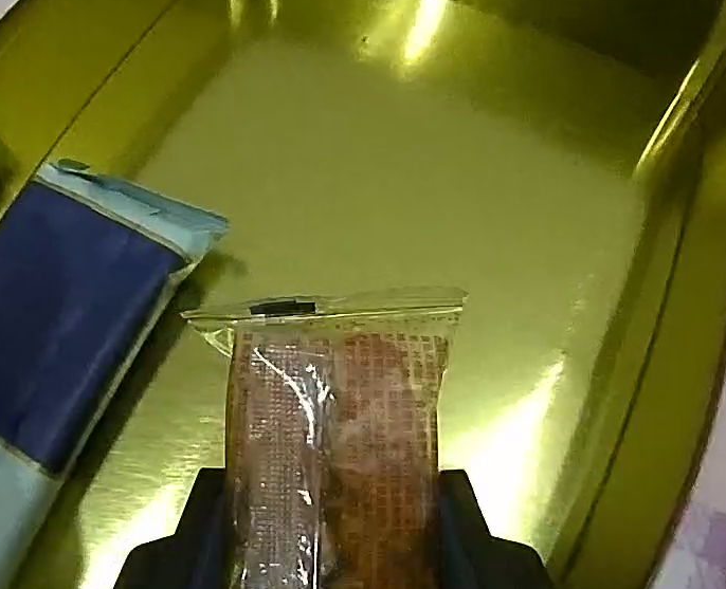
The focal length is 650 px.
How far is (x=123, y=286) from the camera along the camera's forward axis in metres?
0.144

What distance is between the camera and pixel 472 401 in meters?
0.152

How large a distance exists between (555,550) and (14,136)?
0.174 m

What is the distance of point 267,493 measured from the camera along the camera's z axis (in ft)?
0.358

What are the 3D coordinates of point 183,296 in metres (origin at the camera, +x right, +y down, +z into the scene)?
(-0.045, 0.000, 0.162)

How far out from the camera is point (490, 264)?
165 millimetres

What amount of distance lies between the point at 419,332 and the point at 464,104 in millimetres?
89

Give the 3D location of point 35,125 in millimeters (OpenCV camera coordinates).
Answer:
(-91, -48, 162)

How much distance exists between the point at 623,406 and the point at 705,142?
86mm

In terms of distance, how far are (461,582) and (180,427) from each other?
0.085 metres

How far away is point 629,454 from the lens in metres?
0.138

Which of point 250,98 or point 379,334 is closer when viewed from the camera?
point 379,334

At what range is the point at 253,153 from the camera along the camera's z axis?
0.179 metres

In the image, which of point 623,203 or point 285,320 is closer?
point 285,320

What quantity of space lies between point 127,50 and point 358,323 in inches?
4.77

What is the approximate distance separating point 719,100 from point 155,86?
0.563 ft

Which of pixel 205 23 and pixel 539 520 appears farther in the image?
pixel 205 23

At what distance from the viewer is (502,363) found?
155mm

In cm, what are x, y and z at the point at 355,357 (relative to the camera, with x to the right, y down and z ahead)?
(-0.1, 1.2, 12.1)

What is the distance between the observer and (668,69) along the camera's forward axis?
187 millimetres

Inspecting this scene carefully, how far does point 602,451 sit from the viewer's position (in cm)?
14.7

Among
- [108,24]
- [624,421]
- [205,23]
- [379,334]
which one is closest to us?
[379,334]

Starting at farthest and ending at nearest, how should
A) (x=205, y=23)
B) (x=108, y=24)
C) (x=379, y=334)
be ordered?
(x=205, y=23) > (x=108, y=24) > (x=379, y=334)
